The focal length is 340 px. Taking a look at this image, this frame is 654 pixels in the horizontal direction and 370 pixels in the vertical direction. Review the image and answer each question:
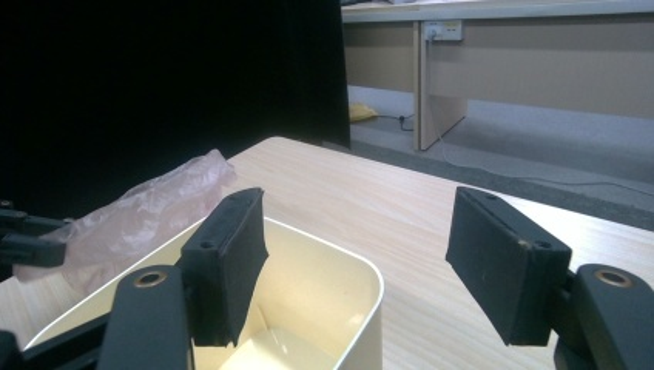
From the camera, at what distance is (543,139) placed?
1861mm

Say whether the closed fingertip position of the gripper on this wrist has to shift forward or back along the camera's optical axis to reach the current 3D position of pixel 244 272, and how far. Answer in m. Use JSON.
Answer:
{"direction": "back", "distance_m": 0.029}

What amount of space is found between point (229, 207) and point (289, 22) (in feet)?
4.46

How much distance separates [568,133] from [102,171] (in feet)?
7.26

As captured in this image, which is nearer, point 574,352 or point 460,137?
point 574,352

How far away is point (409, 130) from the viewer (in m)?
2.17

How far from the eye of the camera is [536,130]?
1959mm

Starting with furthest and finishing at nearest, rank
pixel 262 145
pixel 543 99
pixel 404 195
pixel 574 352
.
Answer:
pixel 543 99 → pixel 262 145 → pixel 404 195 → pixel 574 352

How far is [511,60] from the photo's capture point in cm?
140.8

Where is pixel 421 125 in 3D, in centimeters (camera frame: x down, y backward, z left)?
(-32.2, -180.6, -51.3)

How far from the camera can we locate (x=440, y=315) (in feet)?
1.05

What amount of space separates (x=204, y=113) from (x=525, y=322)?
1138 mm

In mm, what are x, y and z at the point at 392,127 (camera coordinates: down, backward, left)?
(-388, -2242, -441)

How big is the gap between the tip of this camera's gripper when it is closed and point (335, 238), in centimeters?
32.8

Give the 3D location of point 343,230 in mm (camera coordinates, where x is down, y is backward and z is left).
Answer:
(60, -444, -22)

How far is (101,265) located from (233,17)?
1.01 meters

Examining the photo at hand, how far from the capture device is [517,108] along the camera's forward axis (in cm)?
222.5

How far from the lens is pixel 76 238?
0.29 meters

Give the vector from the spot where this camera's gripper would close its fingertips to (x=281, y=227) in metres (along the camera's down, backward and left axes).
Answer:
(0.023, -0.123, 0.040)

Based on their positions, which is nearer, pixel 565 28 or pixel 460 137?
pixel 565 28

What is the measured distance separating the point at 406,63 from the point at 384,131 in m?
0.57

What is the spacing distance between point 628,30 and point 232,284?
1604 millimetres

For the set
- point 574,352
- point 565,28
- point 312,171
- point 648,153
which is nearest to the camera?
point 574,352

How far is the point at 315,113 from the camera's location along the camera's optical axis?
152.0 cm

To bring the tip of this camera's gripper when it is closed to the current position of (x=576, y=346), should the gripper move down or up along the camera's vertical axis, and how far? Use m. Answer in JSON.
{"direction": "down", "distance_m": 0.024}

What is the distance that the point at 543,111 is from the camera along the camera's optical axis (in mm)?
2142

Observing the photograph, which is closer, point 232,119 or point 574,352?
point 574,352
